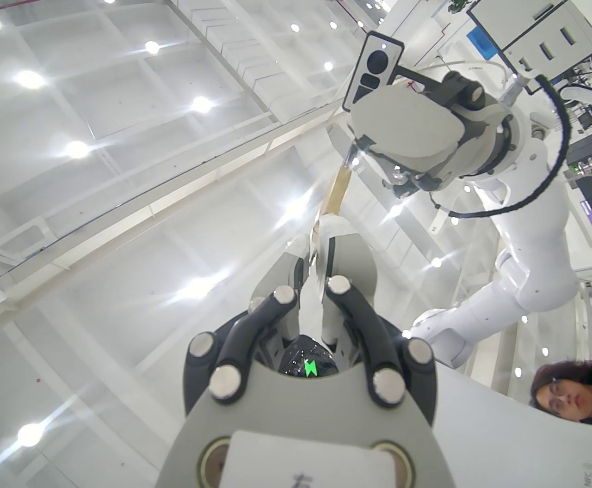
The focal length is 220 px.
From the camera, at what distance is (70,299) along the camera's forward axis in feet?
7.28

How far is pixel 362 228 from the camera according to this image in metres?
4.03

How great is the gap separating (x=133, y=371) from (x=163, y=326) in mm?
557

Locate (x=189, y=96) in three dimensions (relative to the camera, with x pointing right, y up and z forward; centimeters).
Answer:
(-176.5, 213.2, 338.8)

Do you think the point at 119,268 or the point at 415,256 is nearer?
the point at 119,268

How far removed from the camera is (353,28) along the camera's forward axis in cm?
503.1

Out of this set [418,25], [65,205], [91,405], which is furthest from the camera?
[418,25]

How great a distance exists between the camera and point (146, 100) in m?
3.08

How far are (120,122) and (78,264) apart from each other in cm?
196.1

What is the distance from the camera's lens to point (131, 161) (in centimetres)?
284.2

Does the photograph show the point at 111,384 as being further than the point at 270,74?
No

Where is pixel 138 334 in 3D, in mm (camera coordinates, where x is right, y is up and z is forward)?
(-1916, -1208, 2465)

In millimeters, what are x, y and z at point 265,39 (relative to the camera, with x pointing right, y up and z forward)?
(-663, 3522, 3928)

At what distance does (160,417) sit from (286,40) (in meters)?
6.36

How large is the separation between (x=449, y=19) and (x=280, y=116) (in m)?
3.65

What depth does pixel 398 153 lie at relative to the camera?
0.12 metres

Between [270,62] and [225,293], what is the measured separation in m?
4.04

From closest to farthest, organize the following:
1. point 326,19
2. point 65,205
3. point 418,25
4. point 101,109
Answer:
point 65,205
point 101,109
point 418,25
point 326,19

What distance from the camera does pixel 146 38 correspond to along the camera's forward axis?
3.28 meters

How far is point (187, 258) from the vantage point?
2.92 meters

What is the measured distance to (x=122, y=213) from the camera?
93.51 inches

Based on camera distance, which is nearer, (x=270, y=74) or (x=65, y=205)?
(x=65, y=205)

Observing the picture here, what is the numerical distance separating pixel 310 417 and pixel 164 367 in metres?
3.33
